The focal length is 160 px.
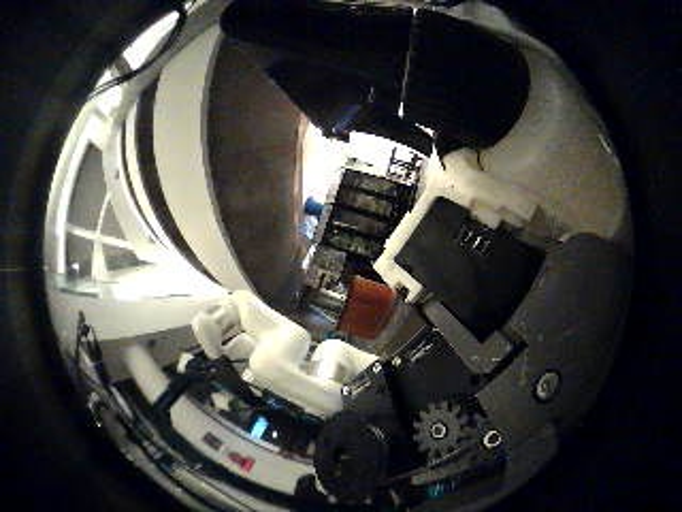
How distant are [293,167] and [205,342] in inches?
106.78

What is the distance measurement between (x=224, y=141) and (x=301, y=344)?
1752 millimetres

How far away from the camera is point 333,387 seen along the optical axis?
0.788 ft

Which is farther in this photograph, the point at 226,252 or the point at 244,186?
the point at 226,252

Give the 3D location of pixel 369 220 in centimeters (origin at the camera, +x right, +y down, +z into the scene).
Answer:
(77.9, -76.5, 393.3)

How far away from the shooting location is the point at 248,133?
1.317 meters

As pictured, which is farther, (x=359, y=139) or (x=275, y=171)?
(x=359, y=139)

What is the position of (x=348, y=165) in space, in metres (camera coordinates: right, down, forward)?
(0.267, -2.240, 3.911)

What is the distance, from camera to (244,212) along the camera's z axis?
6.127ft

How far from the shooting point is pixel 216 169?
120.0 cm

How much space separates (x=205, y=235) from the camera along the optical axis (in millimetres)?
1835

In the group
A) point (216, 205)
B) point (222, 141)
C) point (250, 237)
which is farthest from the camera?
point (250, 237)

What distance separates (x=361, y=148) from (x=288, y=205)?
2.640 metres

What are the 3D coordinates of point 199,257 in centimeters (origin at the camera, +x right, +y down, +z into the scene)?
(-275.8, 10.3, 261.2)

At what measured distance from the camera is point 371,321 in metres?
2.985

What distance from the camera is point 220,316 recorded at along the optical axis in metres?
0.325

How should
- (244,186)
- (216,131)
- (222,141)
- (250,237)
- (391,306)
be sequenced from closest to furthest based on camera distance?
(216,131)
(222,141)
(244,186)
(250,237)
(391,306)

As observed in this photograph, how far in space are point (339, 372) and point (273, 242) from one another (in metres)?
2.909

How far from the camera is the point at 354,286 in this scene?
2880 mm

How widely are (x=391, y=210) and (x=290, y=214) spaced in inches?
94.94

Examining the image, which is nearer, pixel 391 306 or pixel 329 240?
pixel 391 306

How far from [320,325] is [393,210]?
378.5 cm

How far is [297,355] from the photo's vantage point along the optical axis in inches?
11.43
